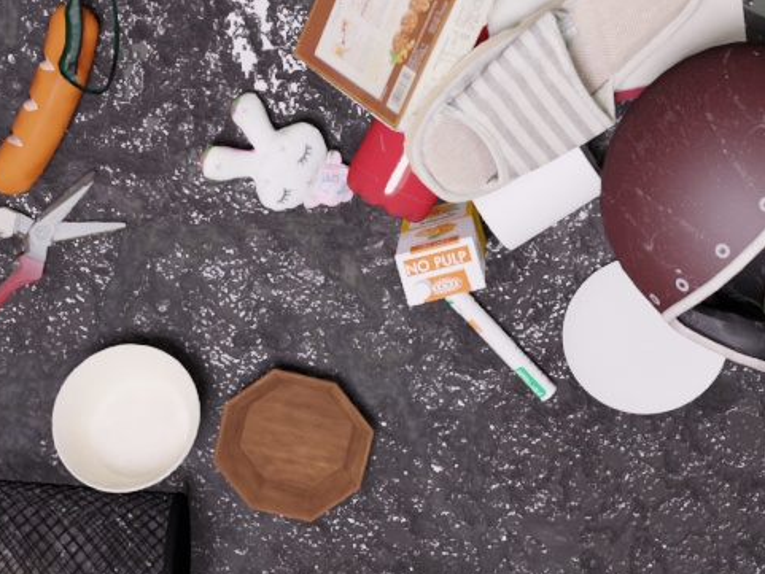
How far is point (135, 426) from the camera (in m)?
1.141
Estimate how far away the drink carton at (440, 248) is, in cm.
112.6
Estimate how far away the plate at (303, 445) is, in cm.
120.8
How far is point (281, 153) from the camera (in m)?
1.142
